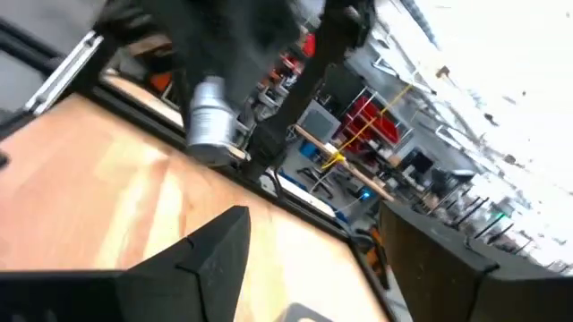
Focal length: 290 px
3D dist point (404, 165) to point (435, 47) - 5.8 ft
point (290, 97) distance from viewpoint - 1.9 ft
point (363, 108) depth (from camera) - 15.4 ft
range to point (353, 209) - 10.8 ft
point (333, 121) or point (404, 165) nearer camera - point (333, 121)
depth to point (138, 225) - 1.2 ft
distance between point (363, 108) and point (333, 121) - 8.4 ft
